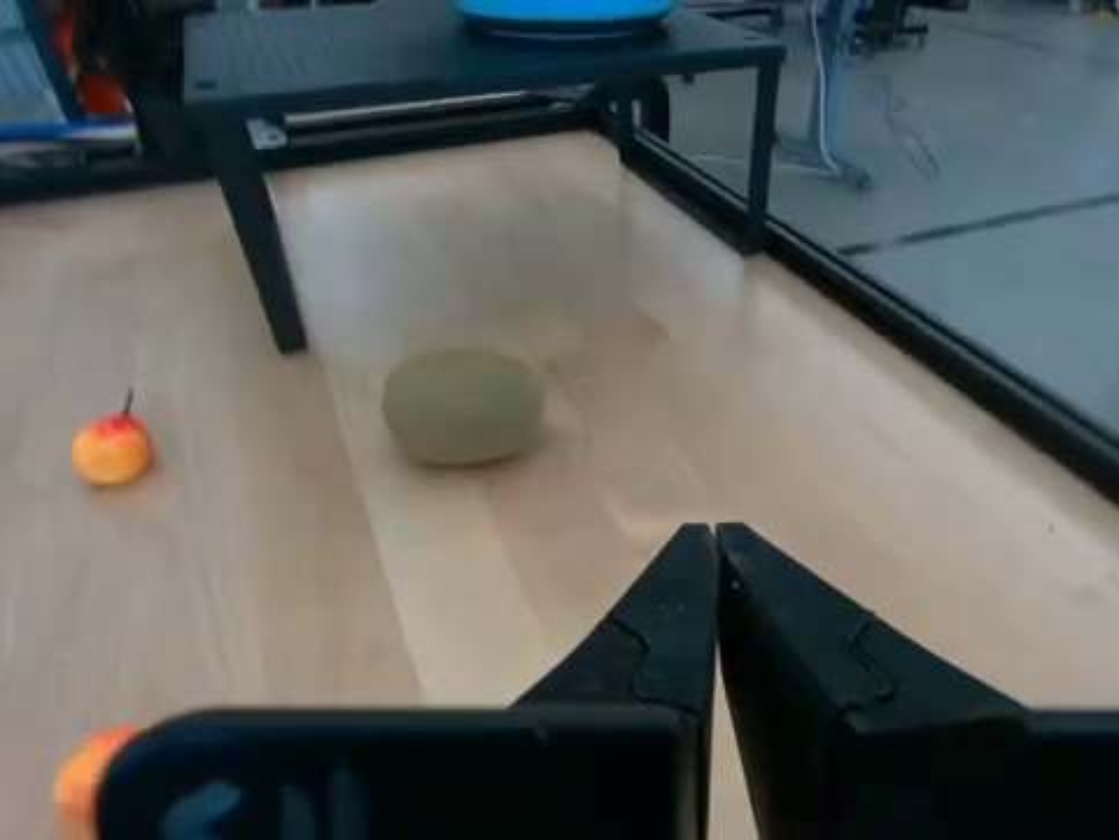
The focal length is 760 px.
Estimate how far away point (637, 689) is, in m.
0.060
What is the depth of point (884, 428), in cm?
37.4
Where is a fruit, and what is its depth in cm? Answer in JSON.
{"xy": [110, 444], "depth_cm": 32.4}
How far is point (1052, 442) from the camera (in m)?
0.356
